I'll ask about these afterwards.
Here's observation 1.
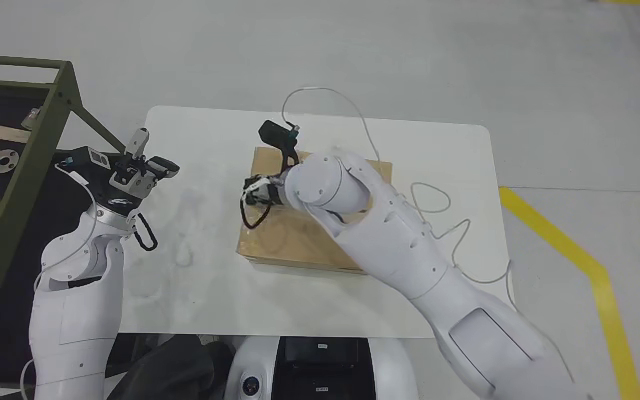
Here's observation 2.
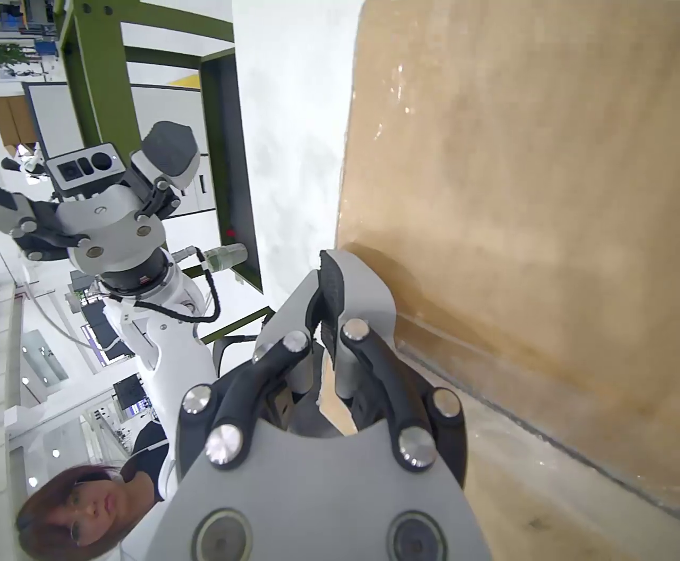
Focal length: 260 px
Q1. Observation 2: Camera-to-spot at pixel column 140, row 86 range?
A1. 1073 millimeters

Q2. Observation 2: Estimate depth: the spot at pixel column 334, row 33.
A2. 246 millimeters

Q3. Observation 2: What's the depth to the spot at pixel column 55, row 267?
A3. 4072 millimeters

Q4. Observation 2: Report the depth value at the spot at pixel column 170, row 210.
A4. 227 millimeters

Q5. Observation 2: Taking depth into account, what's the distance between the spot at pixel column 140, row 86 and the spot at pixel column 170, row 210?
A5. 1343 millimeters

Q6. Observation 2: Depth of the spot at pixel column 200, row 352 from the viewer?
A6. 319 millimeters

